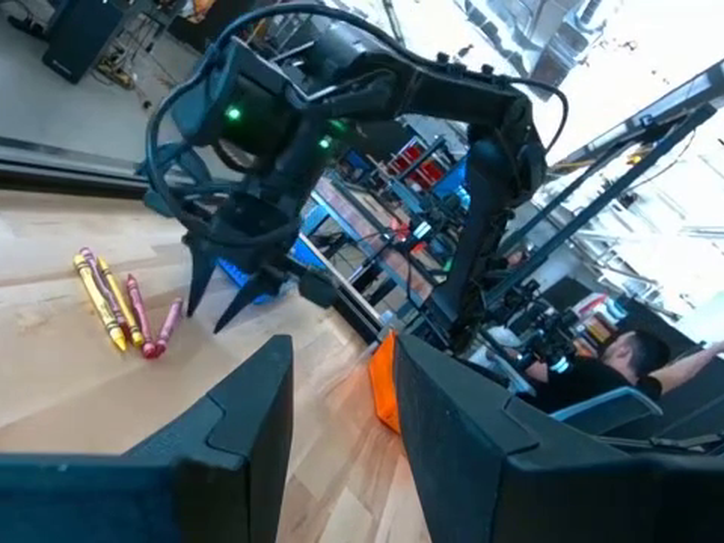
Operator: Must the jaws be moved left so they line up with the pink-red crayon at pixel (148, 349)?
Robot: yes
Operator: gripper to the yellow crayon at pixel (82, 264): go left or go right?
Robot: left
Operator: How far should I advance the hand so its fingertips are level with the yellow crayon at pixel (82, 264)? No need to be exact. Write numbers in words.
Robot: twenty-seven centimetres
Operator: If the hand keeps moving straight where it points, how far until the fingertips are level with the pink-red crayon at pixel (148, 349)? No need to be exact. Write numbers in words.
Robot: twenty-three centimetres
